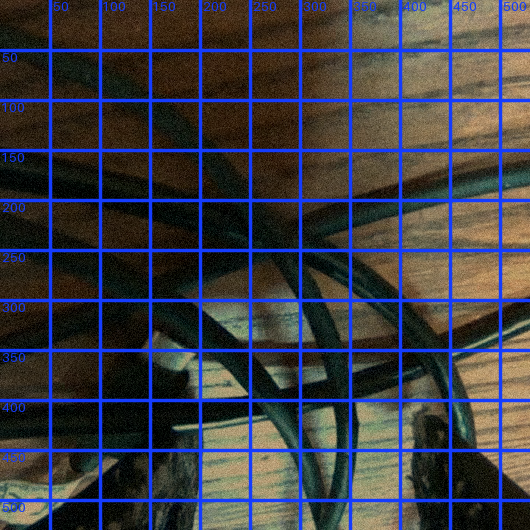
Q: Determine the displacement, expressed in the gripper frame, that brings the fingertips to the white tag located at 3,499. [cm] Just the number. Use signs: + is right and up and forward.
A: [-6.0, -1.1, -0.7]
